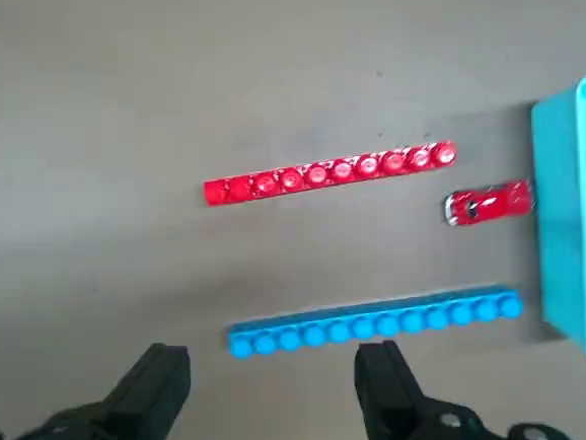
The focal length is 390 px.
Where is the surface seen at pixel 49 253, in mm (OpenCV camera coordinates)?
(-327, 46, 527)

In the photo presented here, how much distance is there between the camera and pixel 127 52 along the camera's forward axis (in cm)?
49.6

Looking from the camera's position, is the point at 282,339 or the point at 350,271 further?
the point at 350,271

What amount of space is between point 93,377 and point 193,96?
1.343 ft

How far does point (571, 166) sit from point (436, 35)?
225mm

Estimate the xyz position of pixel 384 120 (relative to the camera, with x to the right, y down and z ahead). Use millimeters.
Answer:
(117, -128, 501)

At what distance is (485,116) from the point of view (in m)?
0.50

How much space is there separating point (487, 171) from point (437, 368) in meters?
0.28

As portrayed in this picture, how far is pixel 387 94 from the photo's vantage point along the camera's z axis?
0.50 metres

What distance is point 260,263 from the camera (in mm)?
524

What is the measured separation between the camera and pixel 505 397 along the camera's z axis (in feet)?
1.78

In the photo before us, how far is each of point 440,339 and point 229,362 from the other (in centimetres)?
29.3

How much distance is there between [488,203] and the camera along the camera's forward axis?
490 mm

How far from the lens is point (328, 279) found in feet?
1.72

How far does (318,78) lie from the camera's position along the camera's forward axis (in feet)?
1.63

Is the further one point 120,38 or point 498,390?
point 498,390

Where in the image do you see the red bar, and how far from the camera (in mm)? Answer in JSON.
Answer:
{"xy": [326, 173], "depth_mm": 454}
